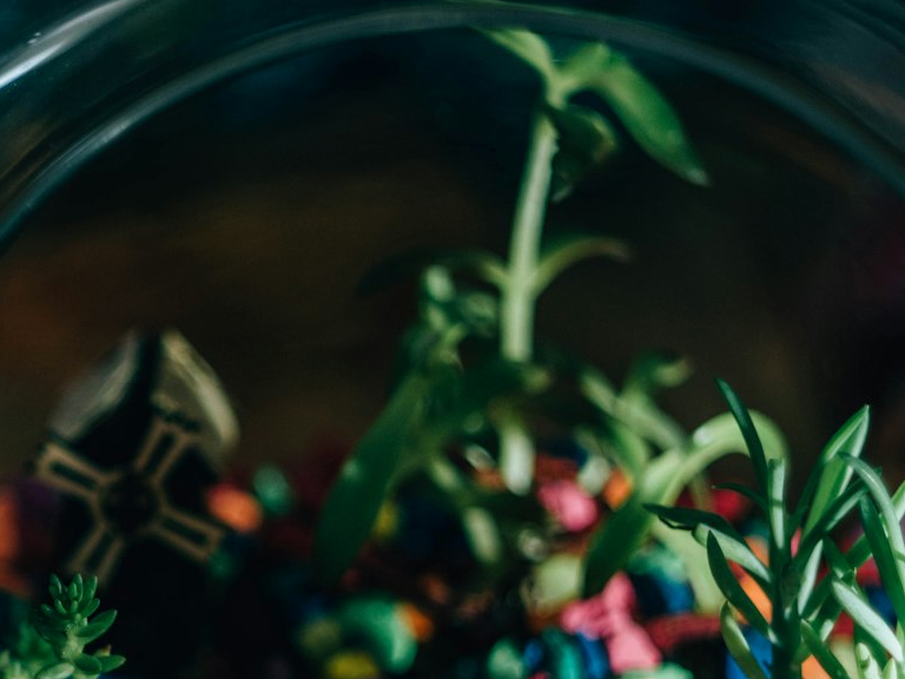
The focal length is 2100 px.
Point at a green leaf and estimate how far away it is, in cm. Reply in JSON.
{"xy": [369, 479], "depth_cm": 28.8}
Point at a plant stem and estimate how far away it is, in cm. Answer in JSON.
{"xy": [523, 288], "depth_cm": 30.8}
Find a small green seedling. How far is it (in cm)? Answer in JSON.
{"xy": [780, 595], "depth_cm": 24.9}
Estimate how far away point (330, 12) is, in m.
0.272
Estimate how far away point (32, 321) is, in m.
0.363
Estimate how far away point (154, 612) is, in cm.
29.5
